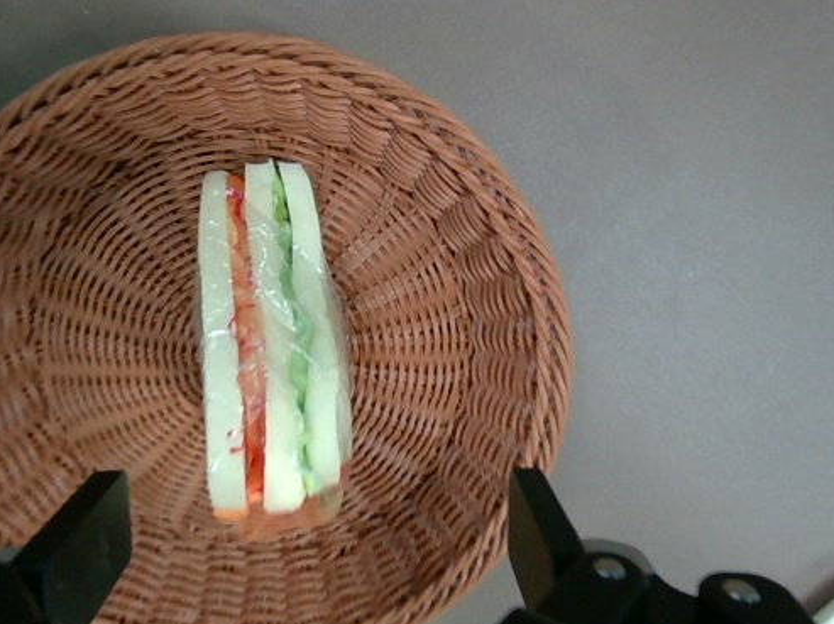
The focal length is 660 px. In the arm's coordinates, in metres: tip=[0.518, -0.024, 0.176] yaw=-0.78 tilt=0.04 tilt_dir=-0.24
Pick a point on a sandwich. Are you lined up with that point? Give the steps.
Sandwich: at (271, 342)
Going straight down, the gripper lands at: (366, 327)
Error right in the image ≈ -0.033 m
Error up in the image ≈ 0.014 m (measured parallel to the ground, though from here the point appears below the landing spot)
Image right, in the arm's axes = (cos(yaw), sin(yaw)) = (cos(-0.78), sin(-0.78)) = (0.711, -0.703)
Image up, in the arm's axes = (-sin(yaw), cos(yaw)) = (0.703, 0.711)
Move = error right × image right + error up × image up = -0.033 × (0.711, -0.703) + 0.014 × (0.703, 0.711) = (-0.014, 0.033) m
Target = tip + move = (0.518, -0.024) + (-0.014, 0.033) = (0.504, 0.009) m
Distance to move = √((-0.014)² + 0.033²) = 0.036 m
Lined up (within 0.02 m)? 0.036 ≥ 0.02, so no
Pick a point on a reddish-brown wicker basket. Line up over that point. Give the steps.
Reddish-brown wicker basket: at (46, 190)
Going straight down, the gripper lands at: (366, 327)
Error right in the image ≈ -0.142 m
Error up in the image ≈ 0.068 m
Image right, in the arm's axes = (cos(yaw), sin(yaw)) = (cos(-0.78), sin(-0.78)) = (0.711, -0.703)
Image up, in the arm's axes = (-sin(yaw), cos(yaw)) = (0.703, 0.711)
Move = error right × image right + error up × image up = -0.142 × (0.711, -0.703) + 0.068 × (0.703, 0.711) = (-0.053, 0.148) m
Target = tip + move = (0.518, -0.024) + (-0.053, 0.148) = (0.465, 0.124) m
Distance to move = √((-0.053)² + 0.148²) = 0.157 m
Already lined up (within 0.02 m)? 0.157 ≥ 0.02, so no
